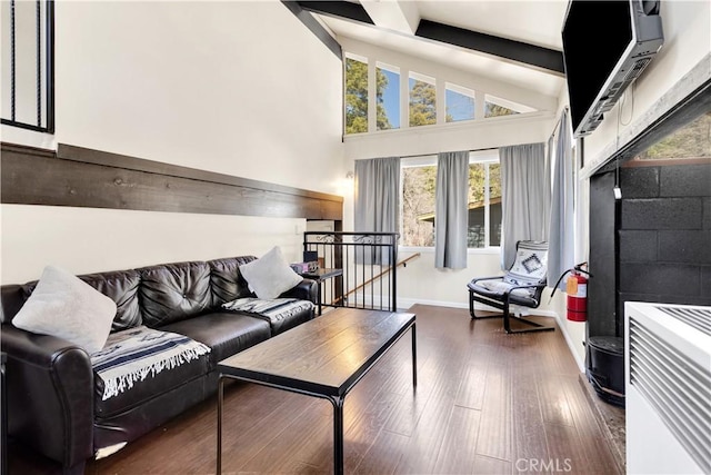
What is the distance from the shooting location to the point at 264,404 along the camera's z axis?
2.29m

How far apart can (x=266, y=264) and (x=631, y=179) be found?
2990 mm

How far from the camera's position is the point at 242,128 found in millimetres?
3691

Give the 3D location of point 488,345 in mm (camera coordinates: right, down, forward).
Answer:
(1352, 1097, 3451)

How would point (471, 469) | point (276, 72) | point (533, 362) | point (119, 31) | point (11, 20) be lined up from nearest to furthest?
point (471, 469)
point (11, 20)
point (119, 31)
point (533, 362)
point (276, 72)

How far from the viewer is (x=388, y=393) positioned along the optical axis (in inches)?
96.1

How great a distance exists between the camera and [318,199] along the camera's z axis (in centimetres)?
502

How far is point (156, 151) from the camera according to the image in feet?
9.23

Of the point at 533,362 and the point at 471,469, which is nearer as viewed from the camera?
the point at 471,469

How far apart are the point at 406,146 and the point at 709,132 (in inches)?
162

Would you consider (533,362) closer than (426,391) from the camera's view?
No

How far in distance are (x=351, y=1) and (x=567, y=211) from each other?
3.59 m

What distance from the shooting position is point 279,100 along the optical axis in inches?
167

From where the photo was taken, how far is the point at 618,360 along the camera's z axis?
2.08 m

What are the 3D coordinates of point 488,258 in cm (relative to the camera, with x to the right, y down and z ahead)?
(193, 31, 494)

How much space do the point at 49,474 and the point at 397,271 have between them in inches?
175

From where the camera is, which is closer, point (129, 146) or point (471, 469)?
point (471, 469)

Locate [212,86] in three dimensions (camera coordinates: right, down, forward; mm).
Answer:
(-1391, -1472, 3303)

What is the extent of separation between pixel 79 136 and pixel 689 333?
3.25 m

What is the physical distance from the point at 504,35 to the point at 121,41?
3.52m

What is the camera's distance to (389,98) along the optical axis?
18.1 ft

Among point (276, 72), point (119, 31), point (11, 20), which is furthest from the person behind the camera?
point (276, 72)

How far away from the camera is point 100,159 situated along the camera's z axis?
2.41 meters
